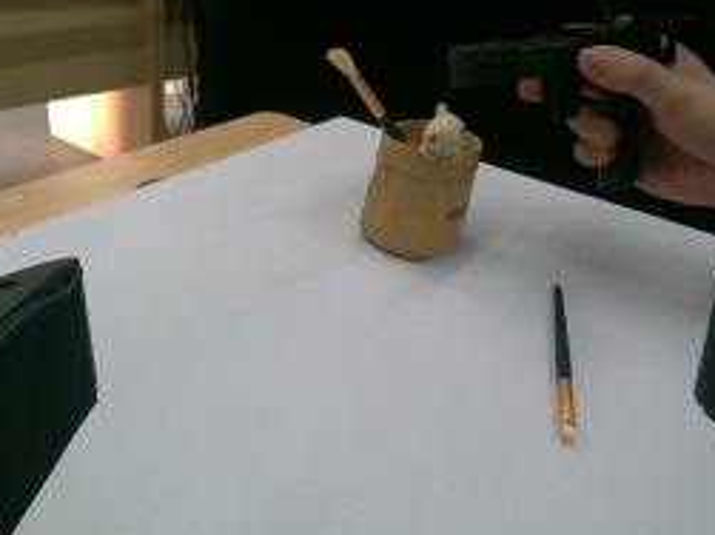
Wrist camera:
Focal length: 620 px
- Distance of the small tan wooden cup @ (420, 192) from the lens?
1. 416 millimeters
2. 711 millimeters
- 1
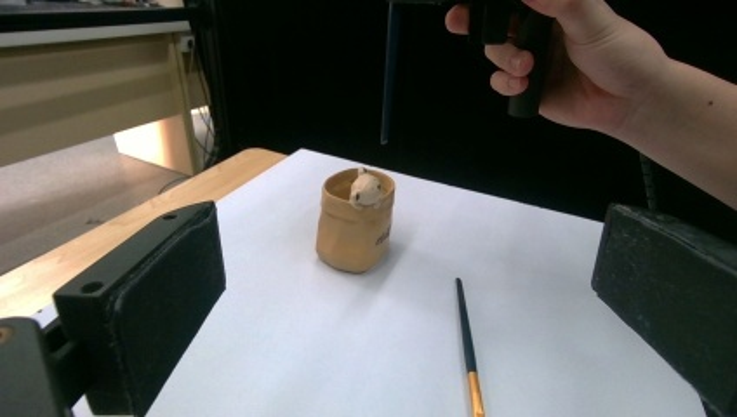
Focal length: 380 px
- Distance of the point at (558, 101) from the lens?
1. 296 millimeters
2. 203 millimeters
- 1
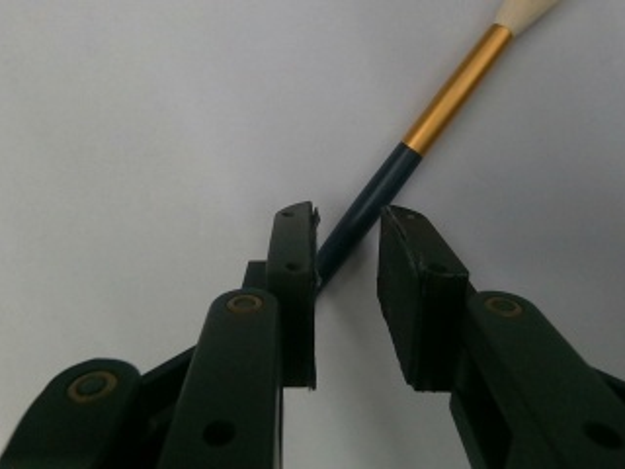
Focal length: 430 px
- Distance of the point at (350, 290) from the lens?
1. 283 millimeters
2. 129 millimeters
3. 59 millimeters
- 2
